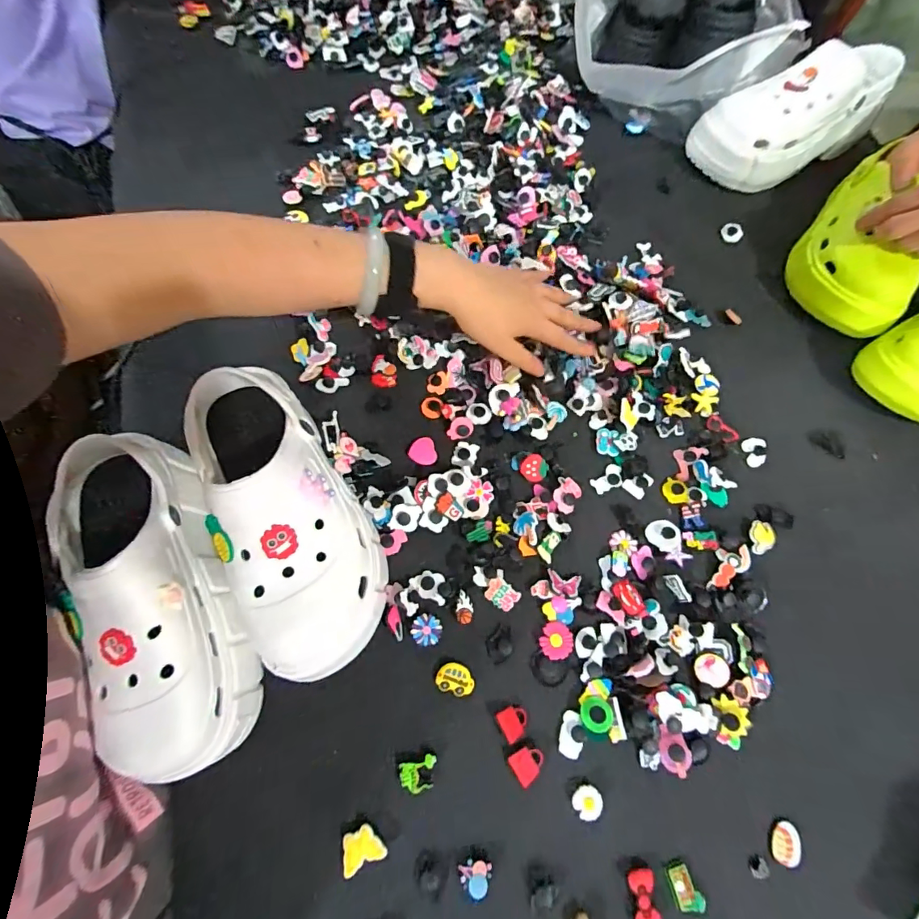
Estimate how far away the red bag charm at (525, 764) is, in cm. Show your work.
Opposite edges: (515, 750), (534, 782)
Actual size ≈ 2.8 cm
Size in the image = √((534 - 515)² + (782 - 750)²) = 37 px
Focal length ≈ 450 px
Depth = focal length × actual size / size in the image = 450 × 2.8 / 37 = 34.1 cm
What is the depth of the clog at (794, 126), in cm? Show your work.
Opposite edges: (698, 170), (905, 58)
Actual size ≈ 28.6 cm
Size in the image = √((905 - 698)² + (170 - 58)²) = 235 px
Depth = focal length × actual size / size in the image = 450 × 28.6 / 235 = 54.8 cm
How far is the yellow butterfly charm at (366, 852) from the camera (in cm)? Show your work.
Opposite edges: (342, 875), (387, 848)
Actual size ≈ 3.6 cm
Size in the image = √((387 - 342)² + (875 - 848)²) = 52 px
Depth = focal length × actual size / size in the image = 450 × 3.6 / 52 = 31.2 cm
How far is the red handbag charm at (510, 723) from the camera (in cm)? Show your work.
Opposite edges: (511, 705), (511, 745)
Actual size ≈ 3.1 cm
Size in the image = 745 - 705 = 40 px
Depth = focal length × actual size / size in the image = 450 × 3.1 / 40 = 34.9 cm
